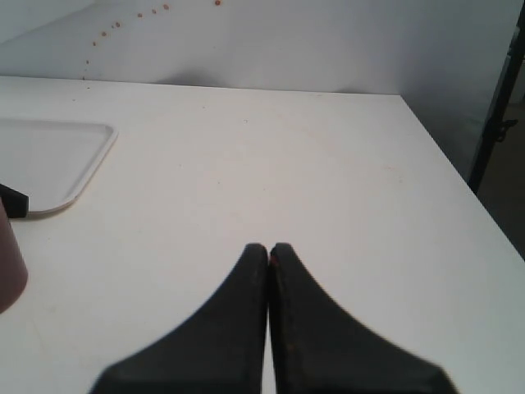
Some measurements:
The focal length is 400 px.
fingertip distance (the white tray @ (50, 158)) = 44.3 centimeters.
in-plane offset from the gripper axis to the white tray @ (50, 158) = Left: 24.7 centimeters, then down: 7.0 centimeters.
